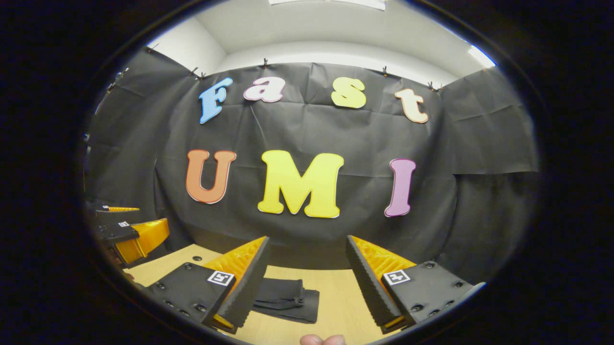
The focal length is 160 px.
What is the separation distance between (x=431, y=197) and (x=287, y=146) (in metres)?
0.84

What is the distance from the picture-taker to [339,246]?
2.104 ft

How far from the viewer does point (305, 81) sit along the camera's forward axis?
793 mm

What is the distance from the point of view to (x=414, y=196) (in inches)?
25.79

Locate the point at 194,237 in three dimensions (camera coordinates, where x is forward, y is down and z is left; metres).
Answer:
(0.669, 0.414, 0.679)

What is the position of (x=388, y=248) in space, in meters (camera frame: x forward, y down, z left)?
(0.635, 0.419, -0.412)

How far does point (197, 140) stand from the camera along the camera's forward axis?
721 mm

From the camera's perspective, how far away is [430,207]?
0.64 m

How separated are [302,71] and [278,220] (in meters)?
1.03

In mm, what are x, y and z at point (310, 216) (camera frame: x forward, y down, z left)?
(644, 195, -11)

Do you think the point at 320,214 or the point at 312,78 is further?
the point at 312,78

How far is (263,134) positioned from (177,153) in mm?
590

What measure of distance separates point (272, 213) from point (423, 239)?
84.3cm

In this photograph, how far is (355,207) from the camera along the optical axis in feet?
2.12

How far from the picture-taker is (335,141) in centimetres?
71.6

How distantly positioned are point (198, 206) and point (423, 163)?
1.27 metres

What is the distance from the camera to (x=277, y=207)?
661 mm

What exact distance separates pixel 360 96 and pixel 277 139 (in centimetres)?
59.8

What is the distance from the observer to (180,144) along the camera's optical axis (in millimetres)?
695
